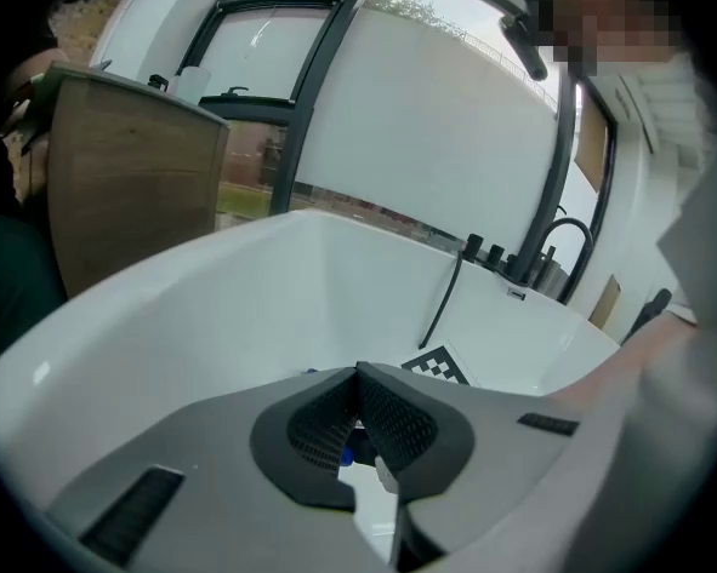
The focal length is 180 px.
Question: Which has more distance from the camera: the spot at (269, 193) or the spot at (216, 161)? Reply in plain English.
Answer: The spot at (269, 193), by depth.

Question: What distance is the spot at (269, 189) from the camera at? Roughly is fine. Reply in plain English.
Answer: It's 32 in away.

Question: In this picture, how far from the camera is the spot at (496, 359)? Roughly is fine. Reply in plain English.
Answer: Its depth is about 23 in.

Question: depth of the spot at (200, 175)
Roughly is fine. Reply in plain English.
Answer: It's about 13 in away.

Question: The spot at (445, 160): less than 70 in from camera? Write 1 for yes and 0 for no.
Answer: 1

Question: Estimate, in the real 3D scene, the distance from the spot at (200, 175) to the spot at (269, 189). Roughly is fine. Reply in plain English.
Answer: It's about 21 in.

